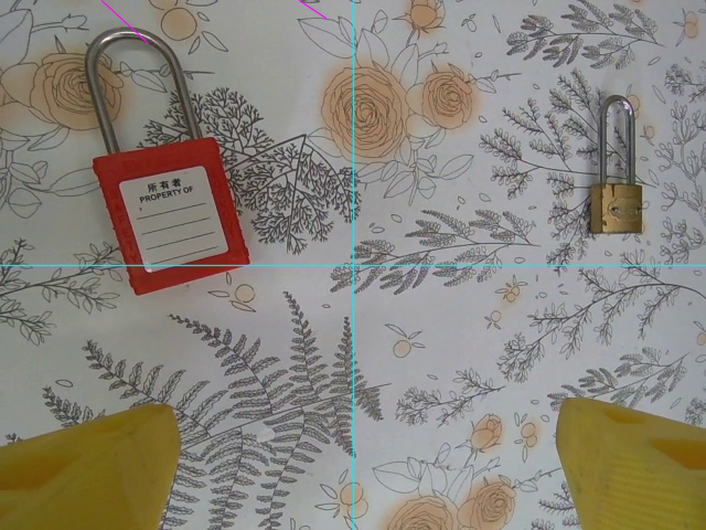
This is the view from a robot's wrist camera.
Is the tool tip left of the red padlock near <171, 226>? No.
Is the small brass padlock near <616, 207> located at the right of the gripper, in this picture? Yes.
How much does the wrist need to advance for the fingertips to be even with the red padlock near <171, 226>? 2.4 inches.
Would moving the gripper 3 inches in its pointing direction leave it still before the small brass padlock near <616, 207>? Yes.
